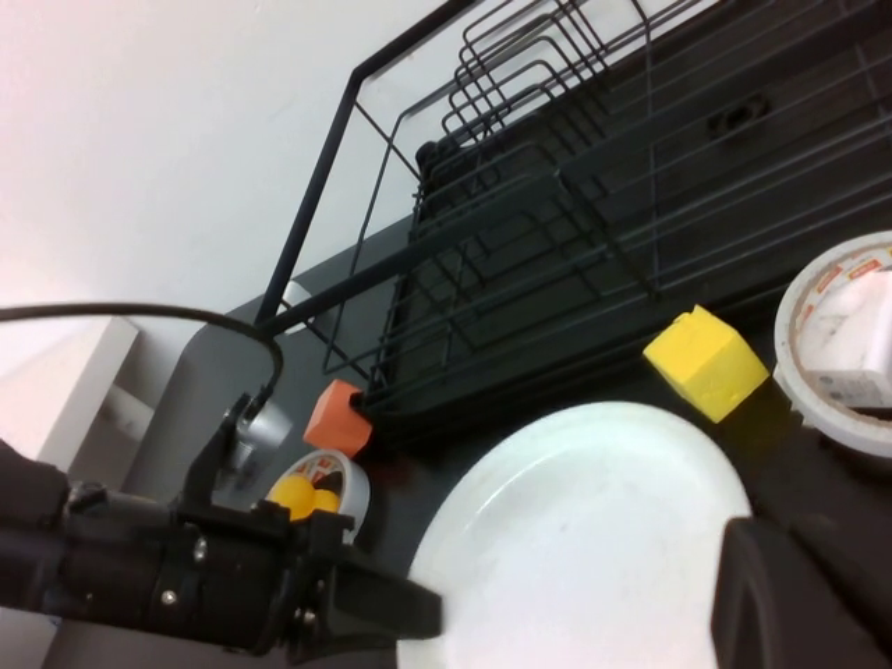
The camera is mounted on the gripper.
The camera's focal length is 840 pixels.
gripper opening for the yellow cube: 49 mm.
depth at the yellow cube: 395 mm.
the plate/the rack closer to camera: The plate.
